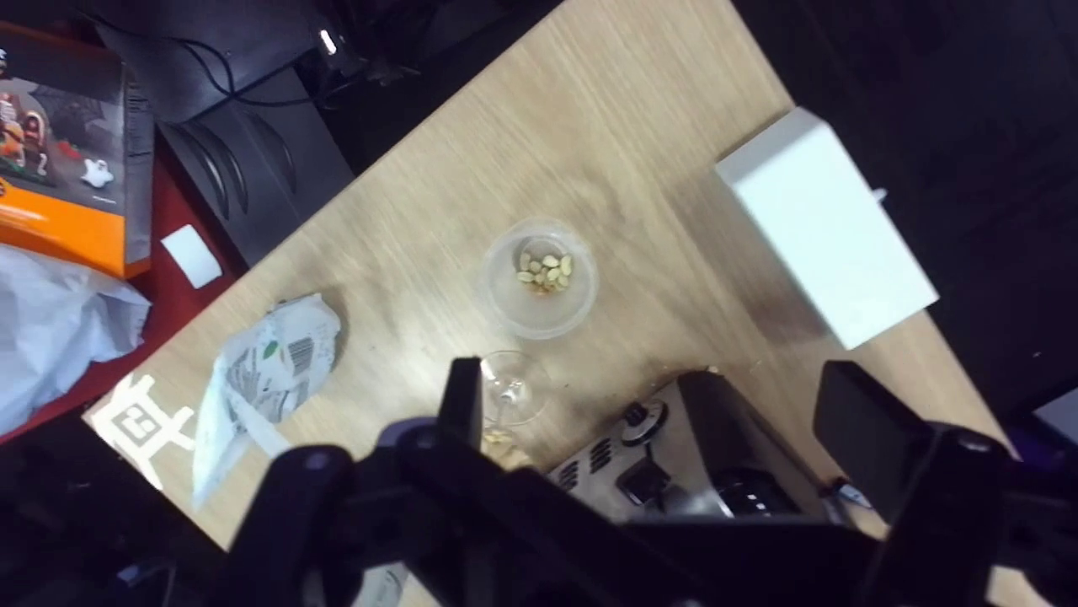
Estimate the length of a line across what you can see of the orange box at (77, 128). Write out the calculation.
Actual span ≈ 24.2 cm
Endpoints: (77, 42), (77, 261)
Span in pixels = 261 − 42 = 219 px
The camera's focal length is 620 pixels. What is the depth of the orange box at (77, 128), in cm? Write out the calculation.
Distance from the camera = focal length × actual span ÷ span in pixels = 620 × 24.2 ÷ 219 = 68.5 cm
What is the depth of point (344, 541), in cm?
10.7
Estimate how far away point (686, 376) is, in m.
0.56
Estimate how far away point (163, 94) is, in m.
0.49
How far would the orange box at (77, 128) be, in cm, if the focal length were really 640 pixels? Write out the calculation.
Distance from the camera = focal length × actual span ÷ span in pixels = 640 × 24.2 ÷ 219 = 70.7 cm
